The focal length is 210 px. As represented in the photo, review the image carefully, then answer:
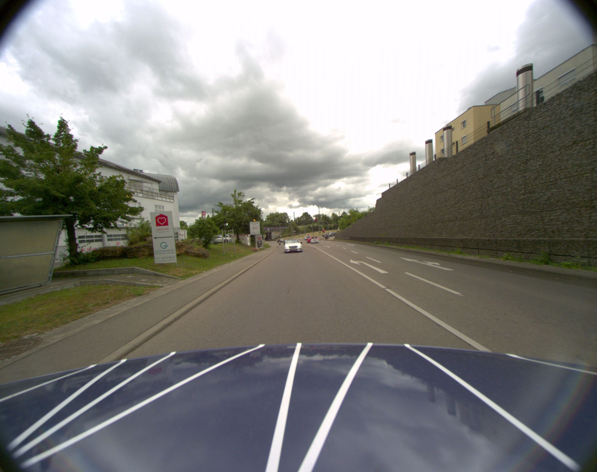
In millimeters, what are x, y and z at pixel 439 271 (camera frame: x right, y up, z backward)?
(5682, -1356, -8514)

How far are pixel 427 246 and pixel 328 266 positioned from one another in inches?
308

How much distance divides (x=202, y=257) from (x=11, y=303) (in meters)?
8.18

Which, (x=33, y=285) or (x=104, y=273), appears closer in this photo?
(x=33, y=285)

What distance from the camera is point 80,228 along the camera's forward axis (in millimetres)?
9945

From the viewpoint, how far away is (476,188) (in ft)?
34.4

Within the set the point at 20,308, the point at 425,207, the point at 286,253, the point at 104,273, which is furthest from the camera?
the point at 286,253

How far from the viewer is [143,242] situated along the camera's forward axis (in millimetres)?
11284

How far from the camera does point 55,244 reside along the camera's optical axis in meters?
7.12

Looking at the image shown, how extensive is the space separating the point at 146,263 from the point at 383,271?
11302mm

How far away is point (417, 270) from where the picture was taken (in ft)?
29.6

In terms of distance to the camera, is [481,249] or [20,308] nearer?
[20,308]

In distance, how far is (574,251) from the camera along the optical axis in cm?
620

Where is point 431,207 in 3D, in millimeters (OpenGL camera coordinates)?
(9203, 2132, -14638)

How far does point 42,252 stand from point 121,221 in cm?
411

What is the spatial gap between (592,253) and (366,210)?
39994mm

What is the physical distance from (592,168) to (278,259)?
15062 millimetres

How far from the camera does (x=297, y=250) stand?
21460 mm

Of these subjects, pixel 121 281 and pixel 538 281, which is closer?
pixel 538 281

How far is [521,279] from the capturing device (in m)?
6.57

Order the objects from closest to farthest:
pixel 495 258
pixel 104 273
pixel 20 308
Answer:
pixel 20 308 → pixel 104 273 → pixel 495 258

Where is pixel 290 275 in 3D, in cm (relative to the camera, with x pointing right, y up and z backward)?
(-41, -161, -921)

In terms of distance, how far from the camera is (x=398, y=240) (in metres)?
19.5
